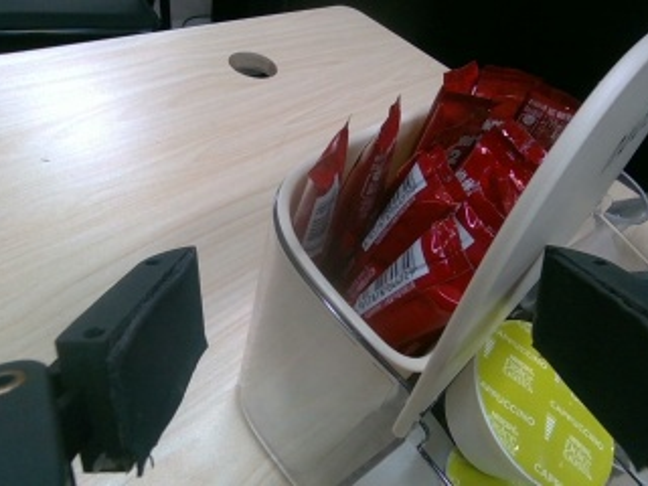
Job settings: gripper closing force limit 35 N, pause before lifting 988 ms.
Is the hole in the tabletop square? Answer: No, the hole in the tabletop is round.
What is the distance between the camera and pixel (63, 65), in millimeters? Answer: 366 mm
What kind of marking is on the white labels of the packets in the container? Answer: The white labels carry barcodes made of thin dark vertical lines.
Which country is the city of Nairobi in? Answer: Nairobi is in Kenya.
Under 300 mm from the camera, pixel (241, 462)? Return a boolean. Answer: true
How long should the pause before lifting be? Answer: The pause before lifting should be 988 ms.
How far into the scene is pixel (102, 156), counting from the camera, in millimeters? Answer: 311 mm
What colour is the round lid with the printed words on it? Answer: Yellow-green
